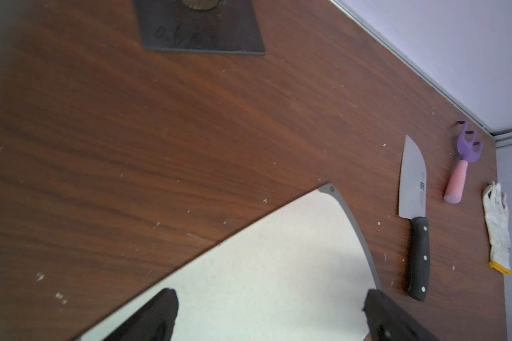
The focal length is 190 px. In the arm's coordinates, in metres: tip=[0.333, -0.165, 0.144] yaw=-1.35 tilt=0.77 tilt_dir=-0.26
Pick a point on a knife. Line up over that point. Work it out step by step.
Knife: at (411, 210)
Spot straight below the gripper: (223, 254)
Offset right in the image ~ 0.323 m
Offset up in the image ~ 0.051 m
Image right, in the arm's axes = (cos(yaw), sin(yaw)) = (cos(-1.35), sin(-1.35)) = (0.219, -0.976)
Image up, in the arm's axes = (-sin(yaw), cos(yaw)) = (0.976, 0.219)
Move = offset right * image right + offset up * image up = 0.323 * (0.219, -0.976) + 0.051 * (0.976, 0.219) = (0.121, -0.304) m
New position = tip + move = (0.333, -0.165) + (0.121, -0.304) = (0.454, -0.469) m
Length of the move = sqrt(0.121**2 + (-0.304)**2) = 0.327 m
Lined up before moving (within 0.02 m)? 0.327 >= 0.02, so no
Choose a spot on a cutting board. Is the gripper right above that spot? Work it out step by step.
Cutting board: at (282, 283)
Spot straight below the gripper: (223, 254)
Offset right in the image ~ 0.071 m
Offset up in the image ~ -0.035 m
Image right, in the arm's axes = (cos(yaw), sin(yaw)) = (cos(-1.35), sin(-1.35)) = (0.219, -0.976)
Image up, in the arm's axes = (-sin(yaw), cos(yaw)) = (0.976, 0.219)
Move = offset right * image right + offset up * image up = 0.071 * (0.219, -0.976) + (-0.035) * (0.976, 0.219) = (-0.019, -0.077) m
New position = tip + move = (0.333, -0.165) + (-0.019, -0.077) = (0.314, -0.242) m
Length of the move = sqrt((-0.019)**2 + (-0.077)**2) = 0.079 m
Lined up (within 0.02 m)? 0.079 >= 0.02, so no
